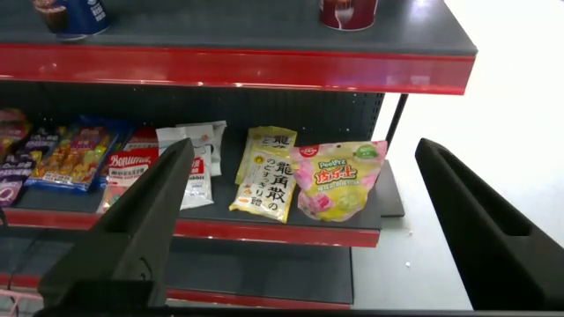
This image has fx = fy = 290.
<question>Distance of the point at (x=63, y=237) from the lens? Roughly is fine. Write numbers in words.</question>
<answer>one hundred nine centimetres</answer>
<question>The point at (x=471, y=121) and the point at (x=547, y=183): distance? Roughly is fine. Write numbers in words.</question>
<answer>forty-five centimetres</answer>
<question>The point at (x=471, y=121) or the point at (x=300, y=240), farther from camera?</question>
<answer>the point at (x=471, y=121)</answer>
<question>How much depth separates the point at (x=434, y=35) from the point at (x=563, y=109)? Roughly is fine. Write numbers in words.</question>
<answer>one hundred twenty-eight centimetres</answer>
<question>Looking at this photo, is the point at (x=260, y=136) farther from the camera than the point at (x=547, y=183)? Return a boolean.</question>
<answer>false</answer>
